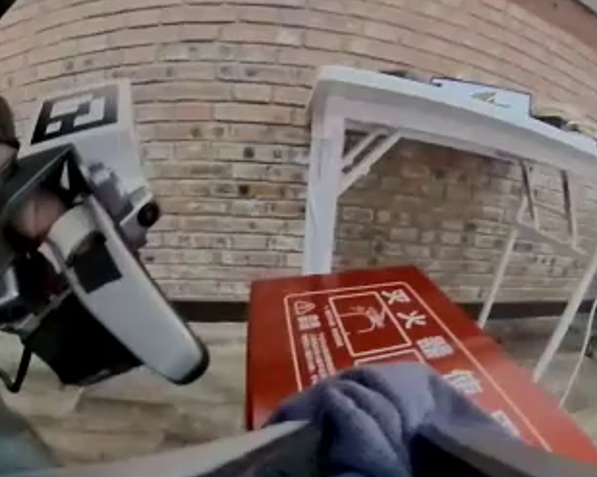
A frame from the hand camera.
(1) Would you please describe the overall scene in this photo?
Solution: A gripper's jaws at the bottom of the view are at a bluish-grey cloth over a red box with white Chinese lettering. Another mechanical device with a black-and-white square marker is on the left. Behind them, a white table with folding-style legs stands against a brick wall.
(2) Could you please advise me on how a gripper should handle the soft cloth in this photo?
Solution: Pinch a fold of the cloth firmly between the jaws and lift it slowly so it doesn't slip or snag.
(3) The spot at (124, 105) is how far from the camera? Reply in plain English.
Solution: The spot at (124, 105) has a depth from the camera of 163 mm.
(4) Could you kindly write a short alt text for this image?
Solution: A gripper's view of a bluish-grey cloth on a red box, with a white table and a brick wall behind.
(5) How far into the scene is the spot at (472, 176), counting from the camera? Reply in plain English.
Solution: The picture puts the spot at (472, 176) at a depth of 946 mm.
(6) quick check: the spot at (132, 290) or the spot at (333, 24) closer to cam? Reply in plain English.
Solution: In the comparison between the spot at (132, 290) and the spot at (333, 24), the closer to the camera is the spot at (132, 290).
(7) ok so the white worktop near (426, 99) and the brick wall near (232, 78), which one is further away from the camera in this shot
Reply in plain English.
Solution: Of the white worktop near (426, 99) and the brick wall near (232, 78), the one farther from the camera is the brick wall.
